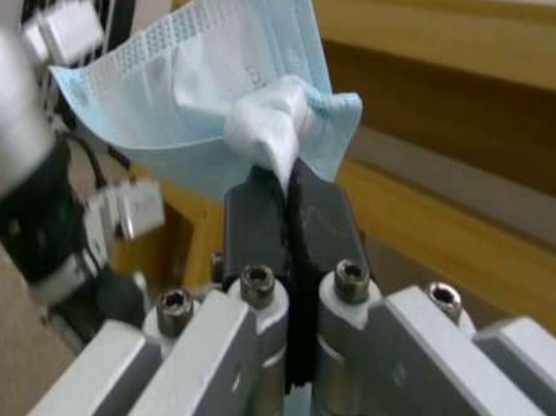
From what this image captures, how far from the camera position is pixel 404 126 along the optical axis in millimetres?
1313

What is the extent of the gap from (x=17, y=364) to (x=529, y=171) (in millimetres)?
1260

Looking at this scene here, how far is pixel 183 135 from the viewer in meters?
0.155

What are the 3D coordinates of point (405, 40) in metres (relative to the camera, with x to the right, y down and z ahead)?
(0.271, -0.272, 0.903)

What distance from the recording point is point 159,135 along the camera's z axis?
6.21 inches

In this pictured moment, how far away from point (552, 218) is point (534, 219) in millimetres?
38

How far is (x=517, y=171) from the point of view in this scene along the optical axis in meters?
1.129

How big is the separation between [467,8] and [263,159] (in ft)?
2.704

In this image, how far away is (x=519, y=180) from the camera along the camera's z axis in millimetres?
1130

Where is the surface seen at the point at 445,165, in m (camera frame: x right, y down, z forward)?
(0.490, -0.096, 1.265)

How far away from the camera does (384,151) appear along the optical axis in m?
1.379

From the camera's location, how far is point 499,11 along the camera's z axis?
78.0cm

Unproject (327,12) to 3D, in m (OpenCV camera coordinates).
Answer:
(0.119, -0.361, 1.010)

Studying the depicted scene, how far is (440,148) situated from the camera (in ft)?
4.101

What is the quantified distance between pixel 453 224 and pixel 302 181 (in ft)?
2.546

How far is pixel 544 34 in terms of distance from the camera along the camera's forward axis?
29.34 inches
